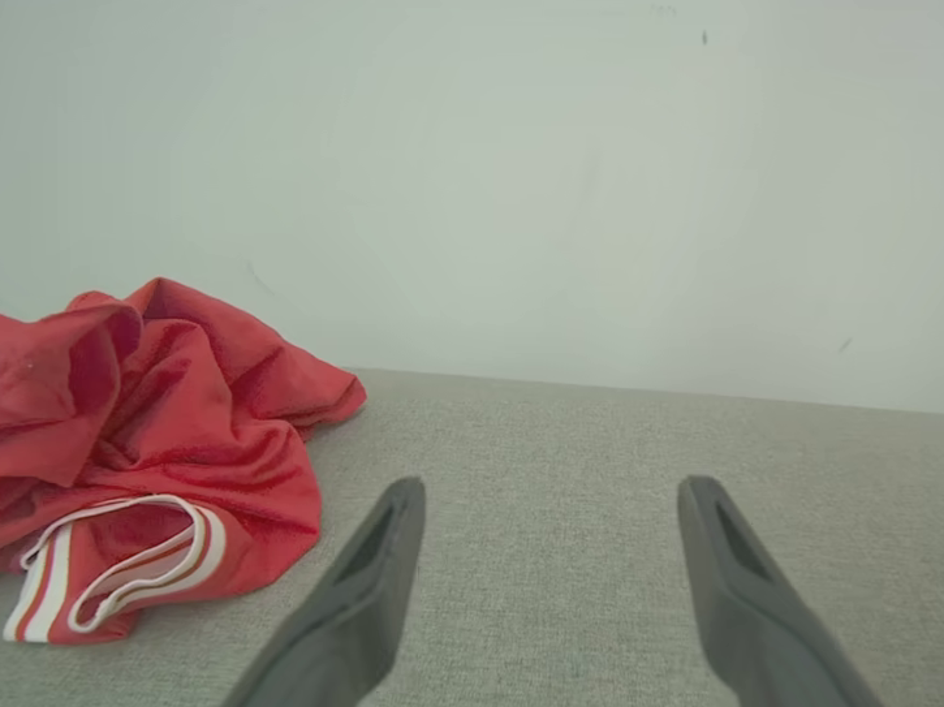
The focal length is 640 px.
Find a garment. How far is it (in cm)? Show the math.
Position in the image: (94, 430)
Edge pixels: (105, 296), (141, 608)
Size in pixels = √((141 - 105)² + (608 - 296)²) = 314 px
True size ≈ 11.0 cm
Depth = focal length × true size / size in pixels = 640 × 11.0 / 314 = 22.4 cm
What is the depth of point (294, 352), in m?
0.338
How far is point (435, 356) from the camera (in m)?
0.627
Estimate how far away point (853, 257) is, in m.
0.562
